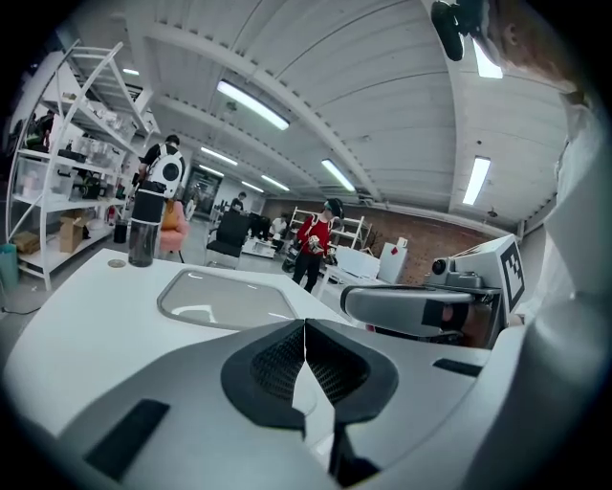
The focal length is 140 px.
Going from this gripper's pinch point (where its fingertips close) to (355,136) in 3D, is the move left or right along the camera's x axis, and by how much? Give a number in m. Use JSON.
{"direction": "right", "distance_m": 0.873}

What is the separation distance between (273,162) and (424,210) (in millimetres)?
4650

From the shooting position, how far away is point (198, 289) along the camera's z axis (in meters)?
0.356

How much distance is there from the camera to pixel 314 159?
11.377 ft

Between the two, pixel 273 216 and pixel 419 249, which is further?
pixel 273 216

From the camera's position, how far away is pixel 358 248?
419.1cm

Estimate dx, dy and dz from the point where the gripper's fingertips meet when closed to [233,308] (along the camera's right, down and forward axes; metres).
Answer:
(-0.202, 0.116, 0.242)

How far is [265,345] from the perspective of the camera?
0.071 m

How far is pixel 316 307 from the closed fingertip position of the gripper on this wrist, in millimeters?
486

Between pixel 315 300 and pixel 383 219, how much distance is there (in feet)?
13.420

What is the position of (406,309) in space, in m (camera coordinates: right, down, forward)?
(0.074, 0.046, 0.088)

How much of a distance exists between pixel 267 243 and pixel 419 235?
4137 millimetres

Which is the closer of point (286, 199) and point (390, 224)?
point (390, 224)

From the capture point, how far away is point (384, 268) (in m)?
3.111

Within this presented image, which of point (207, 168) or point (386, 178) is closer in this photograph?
point (386, 178)

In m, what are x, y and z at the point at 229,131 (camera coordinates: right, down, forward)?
(-1.822, -2.777, 2.735)

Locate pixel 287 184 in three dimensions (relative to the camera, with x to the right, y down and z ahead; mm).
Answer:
(-716, -2465, 5480)

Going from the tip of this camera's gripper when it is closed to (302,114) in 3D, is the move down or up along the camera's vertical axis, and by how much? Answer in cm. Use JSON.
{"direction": "up", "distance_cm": 206.0}

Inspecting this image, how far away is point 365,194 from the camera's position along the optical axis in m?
3.963

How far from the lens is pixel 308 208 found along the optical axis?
518.5 cm

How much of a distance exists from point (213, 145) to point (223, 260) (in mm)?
4152

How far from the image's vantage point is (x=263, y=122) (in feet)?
8.091

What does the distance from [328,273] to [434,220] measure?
11.293 feet

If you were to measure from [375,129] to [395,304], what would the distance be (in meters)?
2.762

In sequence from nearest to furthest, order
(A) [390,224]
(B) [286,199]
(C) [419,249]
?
(C) [419,249], (A) [390,224], (B) [286,199]

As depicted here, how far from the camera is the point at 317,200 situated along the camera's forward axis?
5008mm

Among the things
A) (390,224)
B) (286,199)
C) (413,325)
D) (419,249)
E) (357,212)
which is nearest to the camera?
(413,325)
